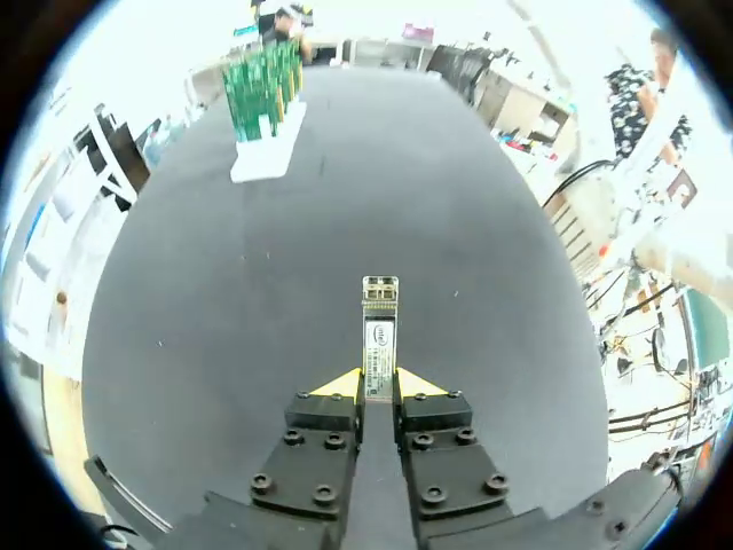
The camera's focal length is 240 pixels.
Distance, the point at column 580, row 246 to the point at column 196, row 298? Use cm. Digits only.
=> 75.8
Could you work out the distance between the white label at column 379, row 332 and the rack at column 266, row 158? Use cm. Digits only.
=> 29.7
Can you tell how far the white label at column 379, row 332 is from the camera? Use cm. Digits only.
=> 10.9
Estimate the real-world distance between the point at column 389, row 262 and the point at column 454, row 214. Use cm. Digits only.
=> 10.6
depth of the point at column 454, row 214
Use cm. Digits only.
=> 26.2
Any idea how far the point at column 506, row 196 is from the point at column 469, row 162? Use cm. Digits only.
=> 8.2
